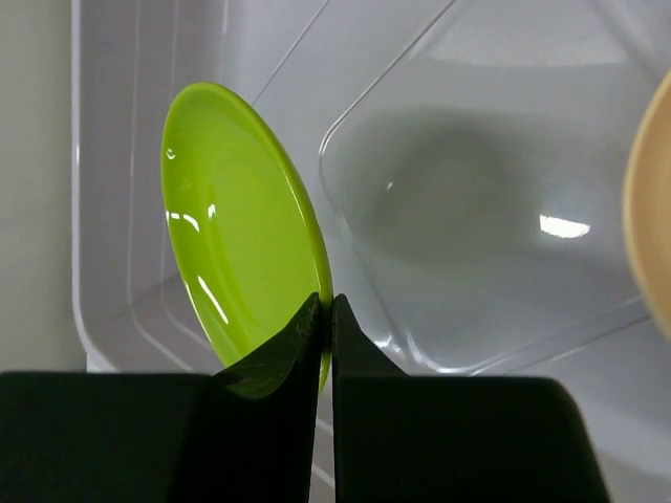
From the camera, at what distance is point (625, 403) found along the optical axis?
198 millimetres

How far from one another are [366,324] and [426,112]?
14.7 cm

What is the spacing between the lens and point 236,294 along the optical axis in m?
0.23

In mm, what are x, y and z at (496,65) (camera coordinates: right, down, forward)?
(83, -100, 222)

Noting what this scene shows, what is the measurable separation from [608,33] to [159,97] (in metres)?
0.33

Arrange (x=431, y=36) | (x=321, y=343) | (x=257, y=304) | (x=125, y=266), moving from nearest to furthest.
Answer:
(x=321, y=343) → (x=257, y=304) → (x=431, y=36) → (x=125, y=266)

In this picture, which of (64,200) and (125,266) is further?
(64,200)

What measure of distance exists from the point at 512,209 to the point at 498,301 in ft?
0.17

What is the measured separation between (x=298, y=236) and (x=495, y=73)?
14.6 cm

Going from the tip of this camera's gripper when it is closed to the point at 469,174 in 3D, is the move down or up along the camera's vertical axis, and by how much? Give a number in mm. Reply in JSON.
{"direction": "up", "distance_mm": 62}

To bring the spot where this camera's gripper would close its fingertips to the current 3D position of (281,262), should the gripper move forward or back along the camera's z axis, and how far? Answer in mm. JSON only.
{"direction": "forward", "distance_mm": 38}

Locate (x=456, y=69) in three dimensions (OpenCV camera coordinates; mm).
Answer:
(65, -103, 236)

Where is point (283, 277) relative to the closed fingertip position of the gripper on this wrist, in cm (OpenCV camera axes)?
(-2.2, -0.6, 4.0)

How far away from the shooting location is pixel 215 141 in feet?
0.64

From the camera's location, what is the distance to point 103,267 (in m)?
0.36

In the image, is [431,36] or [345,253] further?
[345,253]

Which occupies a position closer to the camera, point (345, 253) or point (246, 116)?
point (246, 116)

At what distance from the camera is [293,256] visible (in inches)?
7.02

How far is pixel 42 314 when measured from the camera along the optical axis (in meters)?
0.66

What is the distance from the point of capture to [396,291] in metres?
0.28

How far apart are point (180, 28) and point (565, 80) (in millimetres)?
309

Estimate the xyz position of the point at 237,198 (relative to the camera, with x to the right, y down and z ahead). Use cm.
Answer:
(-5.3, -2.5, 20.2)

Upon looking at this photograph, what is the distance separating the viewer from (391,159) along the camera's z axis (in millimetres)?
269

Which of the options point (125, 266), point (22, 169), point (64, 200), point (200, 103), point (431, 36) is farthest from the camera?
point (64, 200)

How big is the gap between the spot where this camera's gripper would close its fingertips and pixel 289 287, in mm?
41

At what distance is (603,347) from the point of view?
20.2 cm

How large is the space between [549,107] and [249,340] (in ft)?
0.65
